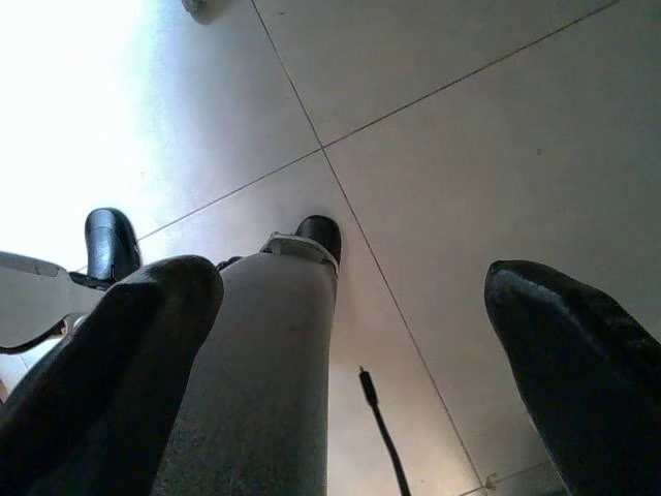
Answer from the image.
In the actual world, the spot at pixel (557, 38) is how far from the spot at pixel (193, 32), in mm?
491 mm
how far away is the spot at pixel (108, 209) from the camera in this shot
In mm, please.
603 mm
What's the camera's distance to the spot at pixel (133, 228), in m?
0.607 m
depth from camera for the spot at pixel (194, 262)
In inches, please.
3.7 in
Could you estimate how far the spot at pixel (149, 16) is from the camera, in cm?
57.0 cm
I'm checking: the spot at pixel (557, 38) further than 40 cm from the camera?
yes
